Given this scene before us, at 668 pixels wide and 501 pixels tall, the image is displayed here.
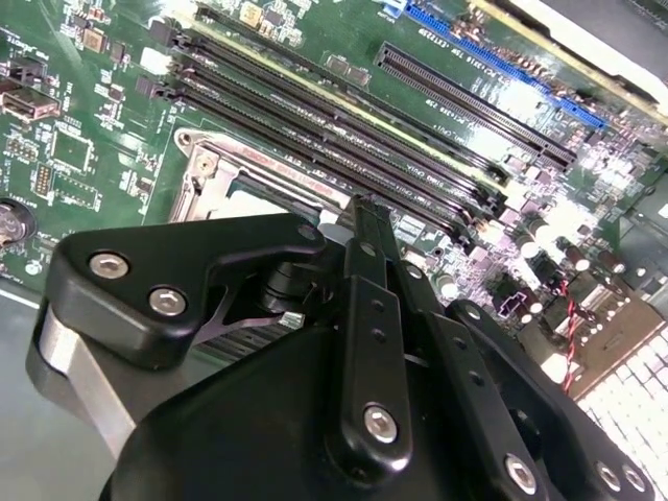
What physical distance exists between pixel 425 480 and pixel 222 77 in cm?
15.3

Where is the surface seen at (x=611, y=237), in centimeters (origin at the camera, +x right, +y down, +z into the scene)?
(12.9, -0.5, 19.0)

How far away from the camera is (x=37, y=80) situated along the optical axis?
16.8cm

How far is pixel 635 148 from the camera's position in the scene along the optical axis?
171mm

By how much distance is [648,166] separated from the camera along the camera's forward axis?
17.4 centimetres

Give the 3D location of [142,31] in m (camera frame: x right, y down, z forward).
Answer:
(-0.074, -0.084, 0.159)

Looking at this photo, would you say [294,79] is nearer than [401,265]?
No

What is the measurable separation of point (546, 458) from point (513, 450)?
2.7 centimetres

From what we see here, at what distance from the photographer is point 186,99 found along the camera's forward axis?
0.540 ft

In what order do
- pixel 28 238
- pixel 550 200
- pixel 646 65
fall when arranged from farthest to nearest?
pixel 28 238 → pixel 550 200 → pixel 646 65

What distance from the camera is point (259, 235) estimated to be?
0.337 feet

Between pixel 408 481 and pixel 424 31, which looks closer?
pixel 408 481

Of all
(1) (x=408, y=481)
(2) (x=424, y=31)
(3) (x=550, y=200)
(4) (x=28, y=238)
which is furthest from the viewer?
(4) (x=28, y=238)

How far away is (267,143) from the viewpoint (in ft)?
0.573

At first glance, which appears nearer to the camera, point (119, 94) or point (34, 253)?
point (119, 94)

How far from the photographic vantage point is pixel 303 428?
0.215 ft

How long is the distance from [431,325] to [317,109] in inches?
4.16

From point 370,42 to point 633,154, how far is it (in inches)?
4.71

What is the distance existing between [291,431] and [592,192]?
176 millimetres

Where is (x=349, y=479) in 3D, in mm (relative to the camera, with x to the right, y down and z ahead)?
(2, 34, 60)

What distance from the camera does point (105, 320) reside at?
0.222 feet

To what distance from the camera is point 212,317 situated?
9.6 centimetres
